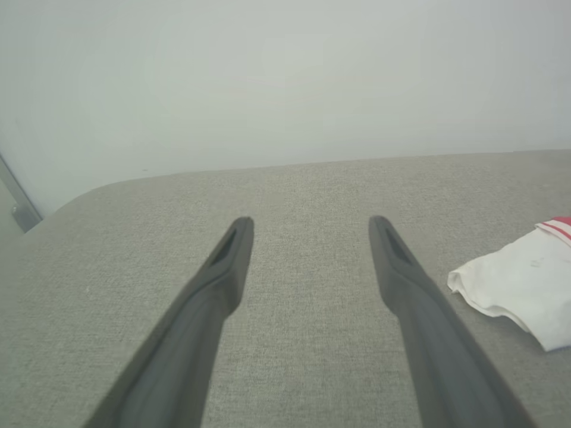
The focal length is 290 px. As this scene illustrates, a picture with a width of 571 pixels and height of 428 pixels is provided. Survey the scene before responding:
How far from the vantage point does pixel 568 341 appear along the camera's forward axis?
157 mm

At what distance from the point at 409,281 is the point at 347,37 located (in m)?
0.563

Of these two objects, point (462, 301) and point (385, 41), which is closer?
point (462, 301)

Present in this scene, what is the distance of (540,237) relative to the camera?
8.72 inches

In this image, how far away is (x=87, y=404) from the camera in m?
0.195

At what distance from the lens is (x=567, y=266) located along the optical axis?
18.6 cm

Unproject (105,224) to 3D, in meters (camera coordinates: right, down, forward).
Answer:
(-0.219, 0.013, 0.378)

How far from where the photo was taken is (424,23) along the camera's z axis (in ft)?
1.584

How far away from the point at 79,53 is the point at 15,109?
21.9 cm

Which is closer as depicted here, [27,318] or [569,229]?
[569,229]

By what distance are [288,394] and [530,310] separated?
0.516 feet

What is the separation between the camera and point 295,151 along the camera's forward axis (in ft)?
2.119

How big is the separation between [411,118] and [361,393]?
1.825ft

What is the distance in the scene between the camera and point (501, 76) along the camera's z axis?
51.2 centimetres

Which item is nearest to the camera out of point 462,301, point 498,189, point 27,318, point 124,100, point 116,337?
point 462,301

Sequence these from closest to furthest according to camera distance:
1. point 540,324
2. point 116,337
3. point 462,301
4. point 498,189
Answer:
point 540,324, point 462,301, point 116,337, point 498,189

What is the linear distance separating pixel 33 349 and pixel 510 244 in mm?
397

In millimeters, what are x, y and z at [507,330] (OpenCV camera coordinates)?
(149, 80, 178)

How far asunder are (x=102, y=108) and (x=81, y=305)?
1.717 feet

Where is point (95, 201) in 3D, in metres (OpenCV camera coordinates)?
(-0.276, -0.018, 0.451)

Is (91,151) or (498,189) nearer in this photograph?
(498,189)

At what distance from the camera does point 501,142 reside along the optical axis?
0.583 m

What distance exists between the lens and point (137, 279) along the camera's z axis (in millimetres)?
279
